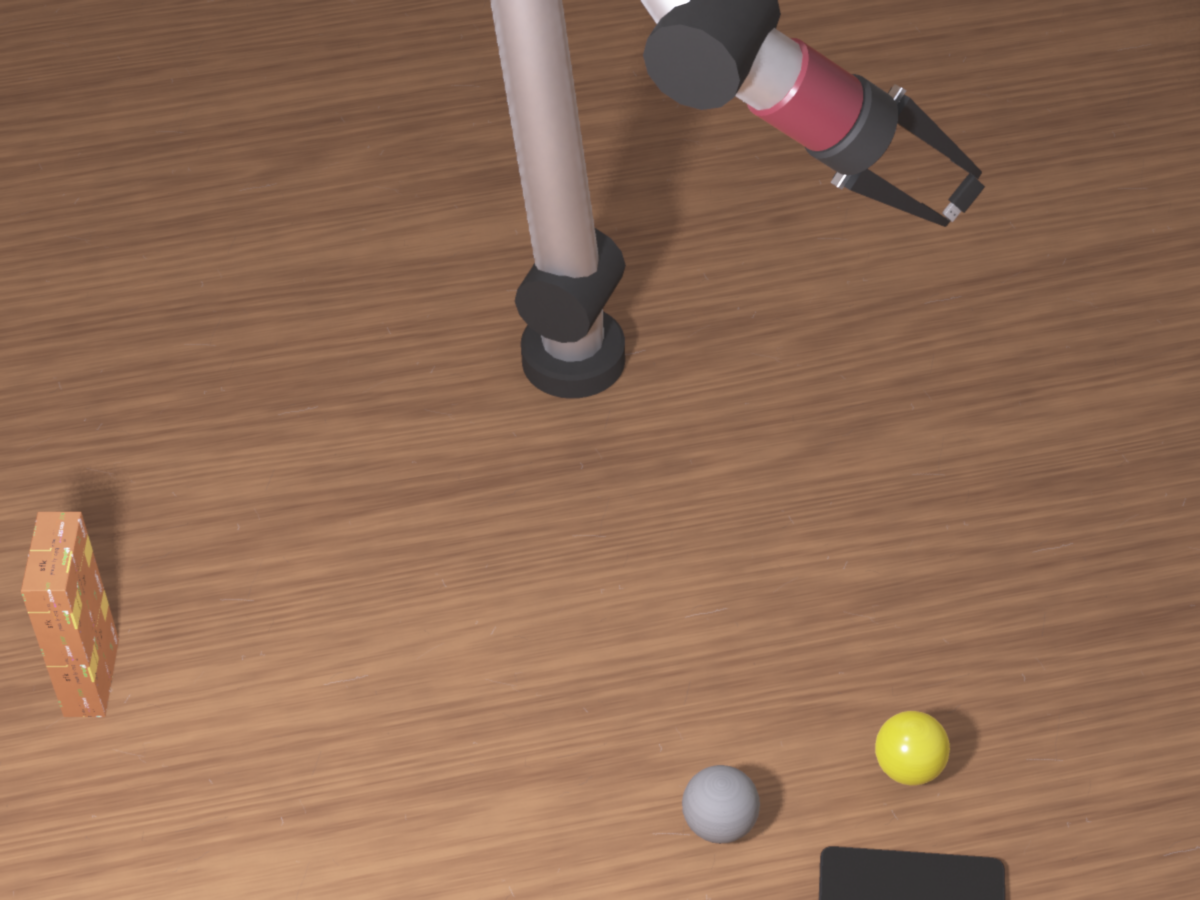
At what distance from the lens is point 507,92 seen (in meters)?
2.108

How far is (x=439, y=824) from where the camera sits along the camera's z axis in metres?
2.026

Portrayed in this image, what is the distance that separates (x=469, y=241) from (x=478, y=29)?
35.7cm

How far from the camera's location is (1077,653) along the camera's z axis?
6.994 ft

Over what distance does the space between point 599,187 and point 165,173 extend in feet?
1.585

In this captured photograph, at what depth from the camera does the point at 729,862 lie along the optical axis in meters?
1.995

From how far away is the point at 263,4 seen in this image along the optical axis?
2773 millimetres

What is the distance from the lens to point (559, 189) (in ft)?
7.107

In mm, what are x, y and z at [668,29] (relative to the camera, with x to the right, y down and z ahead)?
(52, -322, 1780)

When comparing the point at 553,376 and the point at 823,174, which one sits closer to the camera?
the point at 553,376

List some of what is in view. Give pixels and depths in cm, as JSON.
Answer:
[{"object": "ball", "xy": [912, 748], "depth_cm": 199.8}]

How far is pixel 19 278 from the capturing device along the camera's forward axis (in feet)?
8.127

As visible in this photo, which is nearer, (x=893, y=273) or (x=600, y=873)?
(x=600, y=873)

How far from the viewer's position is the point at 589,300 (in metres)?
2.251

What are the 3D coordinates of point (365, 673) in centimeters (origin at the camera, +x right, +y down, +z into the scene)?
(-21.5, 20.5, 213.2)

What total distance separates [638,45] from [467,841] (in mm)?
1080

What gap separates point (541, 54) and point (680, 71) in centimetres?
27.8

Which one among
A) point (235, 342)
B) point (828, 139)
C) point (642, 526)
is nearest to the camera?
point (828, 139)
